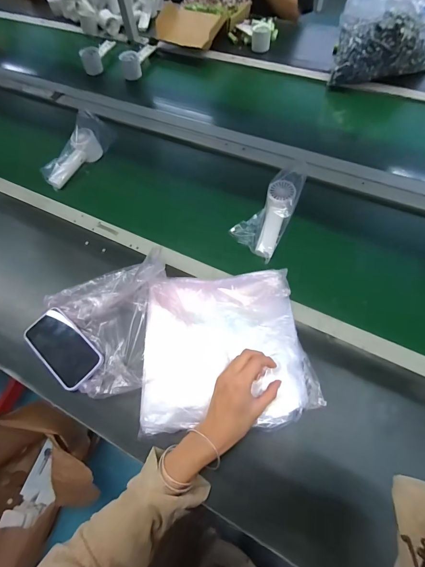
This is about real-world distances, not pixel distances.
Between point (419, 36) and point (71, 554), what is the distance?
1176 millimetres

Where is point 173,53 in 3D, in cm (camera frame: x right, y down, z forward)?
(-12.9, -75.9, 99.2)

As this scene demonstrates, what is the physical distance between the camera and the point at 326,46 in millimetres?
1148

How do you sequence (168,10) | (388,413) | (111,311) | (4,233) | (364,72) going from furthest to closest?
(168,10), (364,72), (4,233), (111,311), (388,413)

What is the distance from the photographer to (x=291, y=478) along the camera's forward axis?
0.45 meters

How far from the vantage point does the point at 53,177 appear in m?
0.70

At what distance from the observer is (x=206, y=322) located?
1.621ft

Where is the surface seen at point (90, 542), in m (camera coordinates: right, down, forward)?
(-0.140, 0.297, 0.344)

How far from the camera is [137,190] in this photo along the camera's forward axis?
912mm

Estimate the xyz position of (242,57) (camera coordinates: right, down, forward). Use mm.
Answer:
(94, -713, 950)

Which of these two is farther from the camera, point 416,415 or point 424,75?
point 424,75

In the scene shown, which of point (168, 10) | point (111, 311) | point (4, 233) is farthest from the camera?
point (168, 10)

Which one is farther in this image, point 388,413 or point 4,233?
point 4,233

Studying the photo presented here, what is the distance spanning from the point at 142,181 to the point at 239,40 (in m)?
0.57

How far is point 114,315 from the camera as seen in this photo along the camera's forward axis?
52.8cm

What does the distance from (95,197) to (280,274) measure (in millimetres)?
581

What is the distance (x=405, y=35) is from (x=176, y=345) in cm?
89.7

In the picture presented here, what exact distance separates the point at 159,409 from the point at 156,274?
215 mm

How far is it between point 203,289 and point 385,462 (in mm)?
366

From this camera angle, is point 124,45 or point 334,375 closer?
point 334,375

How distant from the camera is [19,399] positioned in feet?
3.48

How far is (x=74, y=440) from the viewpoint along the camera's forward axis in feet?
2.81

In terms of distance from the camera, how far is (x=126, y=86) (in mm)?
954
